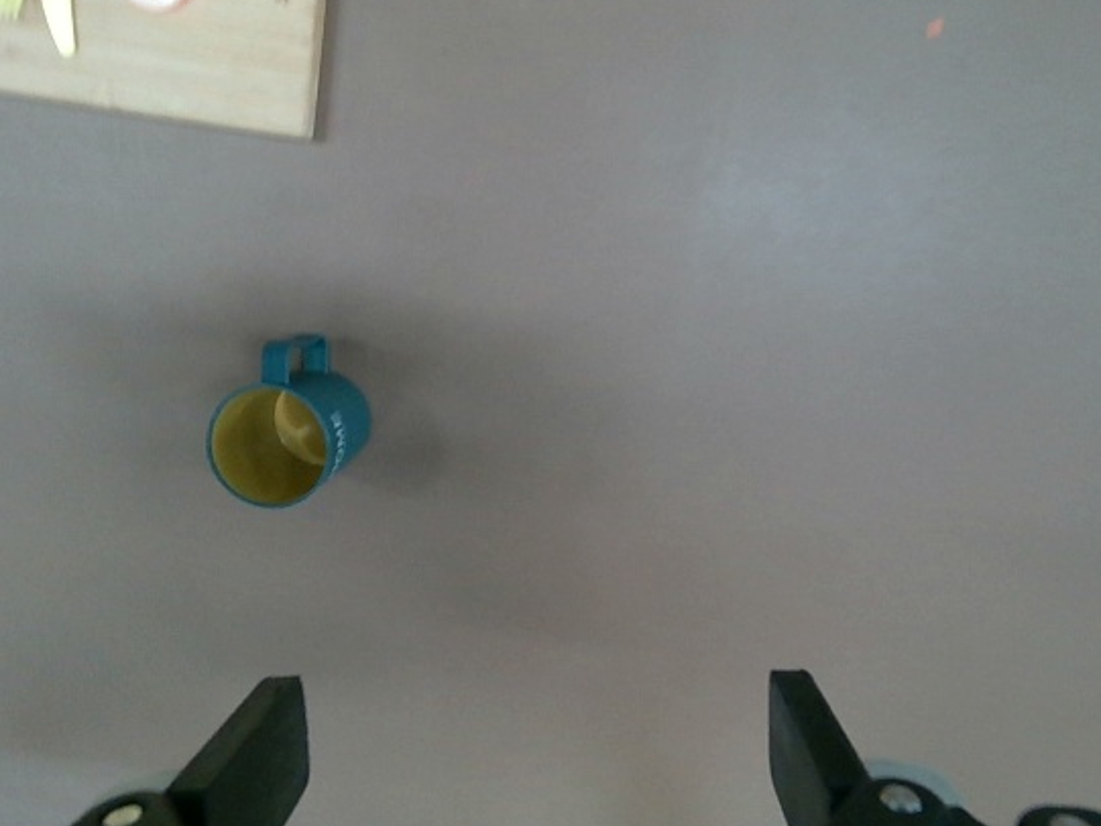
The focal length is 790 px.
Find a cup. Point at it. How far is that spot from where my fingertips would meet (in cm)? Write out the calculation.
Where the fingertips would meet: pixel (539, 686), depth ≈ 16.4 cm
Cup: pixel (281, 436), depth ≈ 58.9 cm
Ahead = object depth - fingertip depth = 58.9 - 16.4 = 42.5 cm
Right of the fingertips ≈ -22.1 cm
Down from the fingertips ≈ -3.2 cm
Total distance = √(ahead² + right² + down²) = √(42.5² + (-22.1)² + (-3.2)²) = 48.0 cm
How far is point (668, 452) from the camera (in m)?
0.589
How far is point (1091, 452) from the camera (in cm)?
57.5
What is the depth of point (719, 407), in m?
0.581
